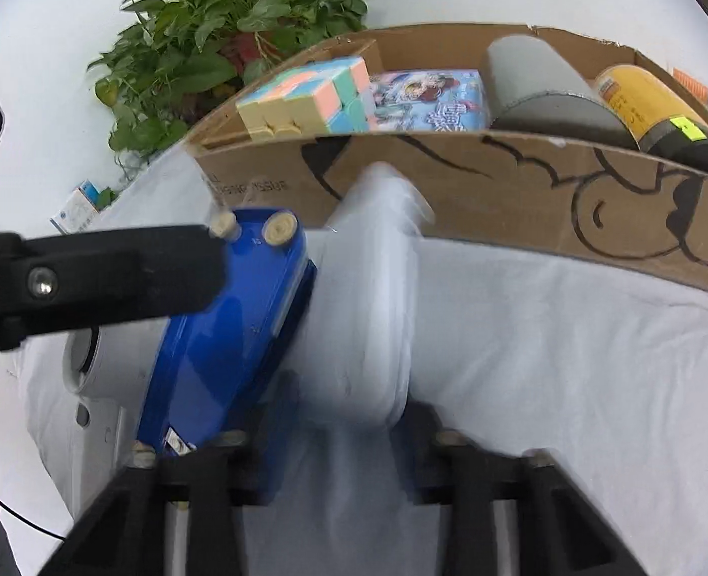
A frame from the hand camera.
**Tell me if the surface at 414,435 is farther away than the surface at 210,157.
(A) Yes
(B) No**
(B) No

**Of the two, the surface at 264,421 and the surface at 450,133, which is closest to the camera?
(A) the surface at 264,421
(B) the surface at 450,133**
(A) the surface at 264,421

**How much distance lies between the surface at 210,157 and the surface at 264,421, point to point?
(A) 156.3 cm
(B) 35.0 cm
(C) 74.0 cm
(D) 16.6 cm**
(D) 16.6 cm

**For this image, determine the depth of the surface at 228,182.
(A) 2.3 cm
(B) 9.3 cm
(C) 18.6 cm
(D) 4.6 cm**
(C) 18.6 cm

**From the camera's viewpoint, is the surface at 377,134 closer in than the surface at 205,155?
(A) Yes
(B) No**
(A) Yes

